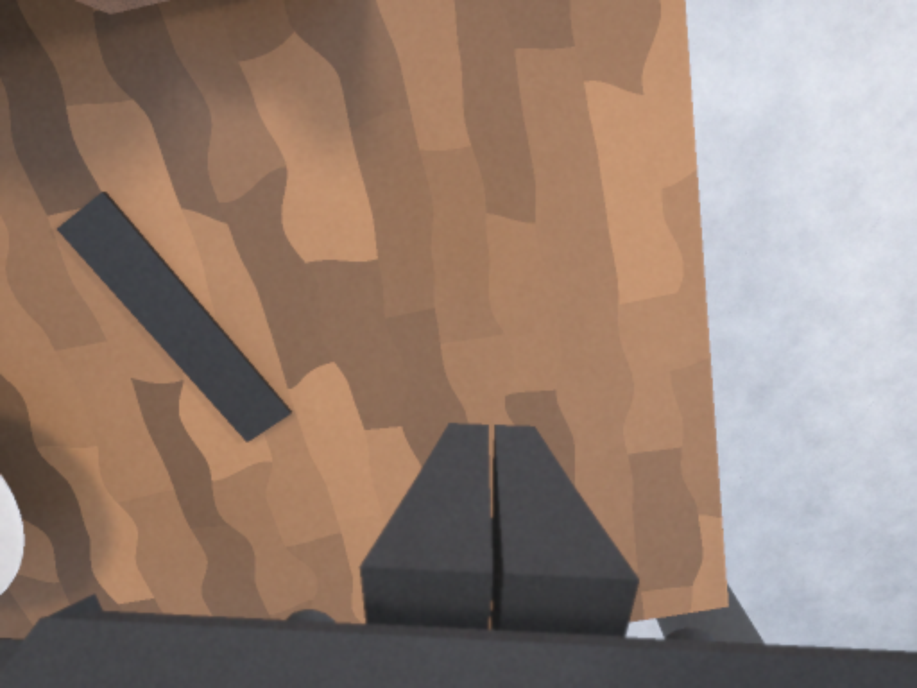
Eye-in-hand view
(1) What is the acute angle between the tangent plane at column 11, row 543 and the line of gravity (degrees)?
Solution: Approximately 48°
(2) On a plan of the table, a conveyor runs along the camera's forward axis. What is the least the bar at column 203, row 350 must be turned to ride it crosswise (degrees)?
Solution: Approximately 56°
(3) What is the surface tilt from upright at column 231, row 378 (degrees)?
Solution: Approximately 90°
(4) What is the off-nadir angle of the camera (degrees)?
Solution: Approximately 19°
